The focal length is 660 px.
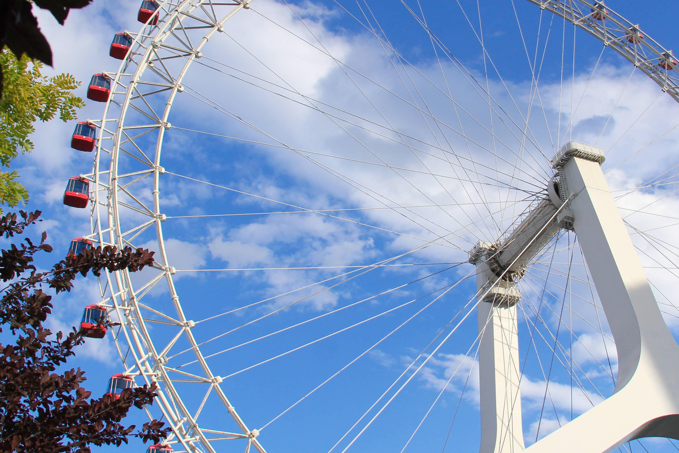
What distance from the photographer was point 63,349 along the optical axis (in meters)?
4.56

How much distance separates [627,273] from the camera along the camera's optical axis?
1077 cm

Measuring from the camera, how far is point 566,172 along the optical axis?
12436mm

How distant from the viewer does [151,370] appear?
1114cm

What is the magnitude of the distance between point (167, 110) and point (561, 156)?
25.6ft

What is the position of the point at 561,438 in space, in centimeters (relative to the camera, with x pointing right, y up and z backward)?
(301, -285, -895)

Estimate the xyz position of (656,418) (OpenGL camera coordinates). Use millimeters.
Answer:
(4674, -2821, -9703)

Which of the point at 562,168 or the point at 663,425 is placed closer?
the point at 663,425

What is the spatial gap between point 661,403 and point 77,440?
8626 millimetres

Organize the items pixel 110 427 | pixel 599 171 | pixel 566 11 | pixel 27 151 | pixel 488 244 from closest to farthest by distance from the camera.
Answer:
pixel 110 427 < pixel 27 151 < pixel 599 171 < pixel 488 244 < pixel 566 11

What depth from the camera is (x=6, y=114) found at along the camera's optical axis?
6737 mm

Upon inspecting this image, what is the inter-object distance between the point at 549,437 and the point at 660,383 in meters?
2.35

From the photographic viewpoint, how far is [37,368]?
432 centimetres

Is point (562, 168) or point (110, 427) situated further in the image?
point (562, 168)

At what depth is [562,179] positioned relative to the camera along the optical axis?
12.5m

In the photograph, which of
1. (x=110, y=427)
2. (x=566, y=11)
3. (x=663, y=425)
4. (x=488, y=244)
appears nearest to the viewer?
(x=110, y=427)

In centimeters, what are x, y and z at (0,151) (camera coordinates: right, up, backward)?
(-317, 71, -632)

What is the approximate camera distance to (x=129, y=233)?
12.1m

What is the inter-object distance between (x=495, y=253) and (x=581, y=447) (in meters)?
5.95

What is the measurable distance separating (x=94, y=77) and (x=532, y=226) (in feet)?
30.7

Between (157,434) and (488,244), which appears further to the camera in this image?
(488,244)

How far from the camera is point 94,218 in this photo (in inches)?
483

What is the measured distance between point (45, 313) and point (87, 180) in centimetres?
869
